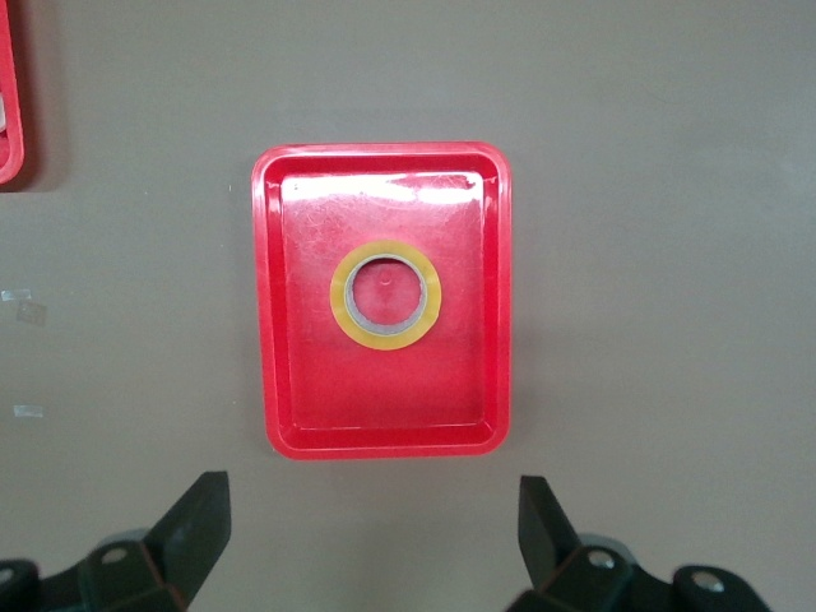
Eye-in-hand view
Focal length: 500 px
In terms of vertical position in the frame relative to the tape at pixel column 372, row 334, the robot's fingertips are further down.
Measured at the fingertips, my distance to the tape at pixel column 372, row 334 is 34 centimetres.
